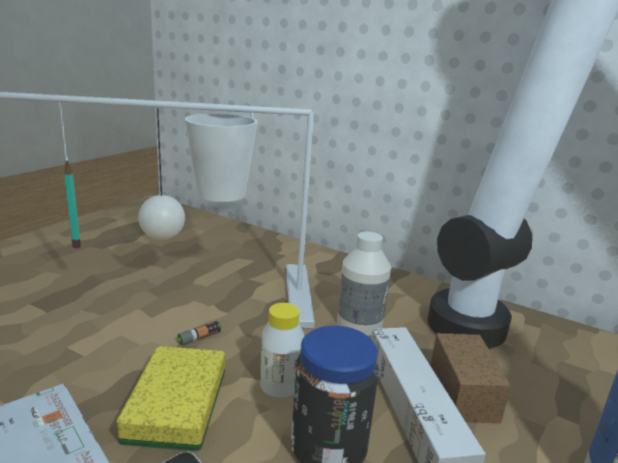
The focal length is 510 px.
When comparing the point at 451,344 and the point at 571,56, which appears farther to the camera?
the point at 451,344

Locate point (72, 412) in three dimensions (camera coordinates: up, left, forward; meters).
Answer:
(-0.161, 0.210, 0.453)

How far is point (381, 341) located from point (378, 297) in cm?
7.2

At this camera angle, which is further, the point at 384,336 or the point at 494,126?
the point at 494,126

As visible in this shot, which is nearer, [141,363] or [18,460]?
[18,460]

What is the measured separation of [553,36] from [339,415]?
1.290 feet

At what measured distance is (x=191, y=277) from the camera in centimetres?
73.7

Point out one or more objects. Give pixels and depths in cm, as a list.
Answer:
- sponge [173, 399]: 46.0 cm
- bottle [364, 285]: 59.9 cm
- box [470, 377]: 48.7 cm

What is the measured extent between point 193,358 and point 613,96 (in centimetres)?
58.1

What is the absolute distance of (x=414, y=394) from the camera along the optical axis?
47.3 cm

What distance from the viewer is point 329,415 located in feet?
1.305

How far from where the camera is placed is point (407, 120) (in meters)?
0.764

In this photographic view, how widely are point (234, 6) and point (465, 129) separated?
0.447m

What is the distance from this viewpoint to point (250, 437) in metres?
0.460

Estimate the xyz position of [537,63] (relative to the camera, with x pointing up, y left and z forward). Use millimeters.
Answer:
(163, -222, 493)

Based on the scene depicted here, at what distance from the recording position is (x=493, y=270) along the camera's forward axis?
579 mm

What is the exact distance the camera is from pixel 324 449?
0.411 m

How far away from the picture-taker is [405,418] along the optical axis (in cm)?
47.6
